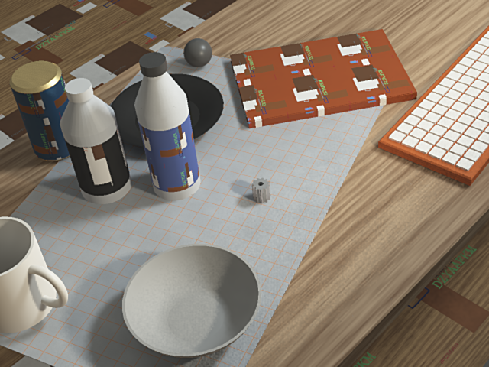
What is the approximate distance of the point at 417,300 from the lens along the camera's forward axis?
1724 millimetres

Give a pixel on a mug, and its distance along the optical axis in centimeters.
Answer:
[24,279], 82.5 centimeters

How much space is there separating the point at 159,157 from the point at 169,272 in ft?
0.48

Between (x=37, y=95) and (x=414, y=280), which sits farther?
(x=37, y=95)

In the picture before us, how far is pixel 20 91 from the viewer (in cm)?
98.2

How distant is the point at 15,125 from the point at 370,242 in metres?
1.60

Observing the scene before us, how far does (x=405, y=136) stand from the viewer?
3.345 ft

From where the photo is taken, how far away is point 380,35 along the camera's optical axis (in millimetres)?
1188

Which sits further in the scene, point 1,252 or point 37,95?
point 37,95

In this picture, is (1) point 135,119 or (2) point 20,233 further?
(1) point 135,119

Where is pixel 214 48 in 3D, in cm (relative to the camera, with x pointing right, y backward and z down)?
(-4.7, -122.3, -20.8)

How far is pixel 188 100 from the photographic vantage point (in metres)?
1.13

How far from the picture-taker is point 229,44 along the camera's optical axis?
122.7 centimetres

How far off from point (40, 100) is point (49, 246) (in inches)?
7.24

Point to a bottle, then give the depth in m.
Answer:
(94,144), 0.929 m

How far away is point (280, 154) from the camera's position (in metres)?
1.03

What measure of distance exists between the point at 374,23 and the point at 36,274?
0.68 metres

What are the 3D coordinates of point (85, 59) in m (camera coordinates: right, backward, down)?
(-0.501, -2.491, -0.391)

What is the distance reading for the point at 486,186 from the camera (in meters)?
0.96
